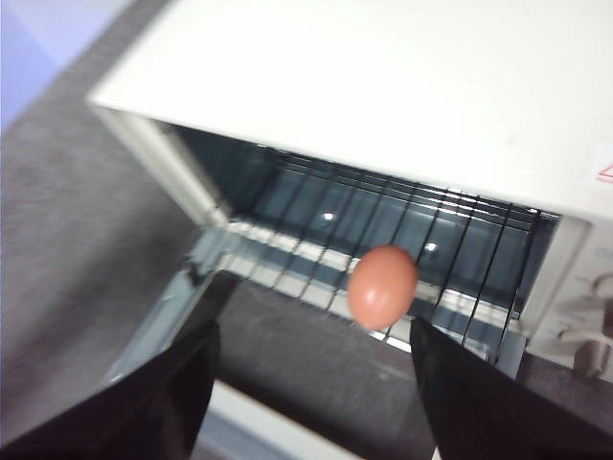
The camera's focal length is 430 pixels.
Operator: Tell me the along-axis distance from the gripper's tips to the egg. Use mm.
Robot: ~145 mm
Operator: If you want to line up with the egg, is it a left or a right move?
Robot: right
